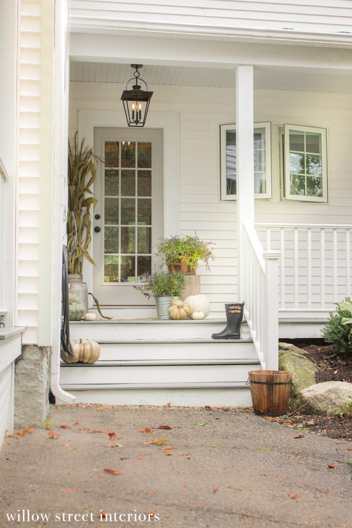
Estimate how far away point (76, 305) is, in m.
4.766
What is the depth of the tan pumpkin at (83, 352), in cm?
397.5
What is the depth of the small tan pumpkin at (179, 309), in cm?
494.5
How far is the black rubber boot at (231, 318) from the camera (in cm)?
454.3
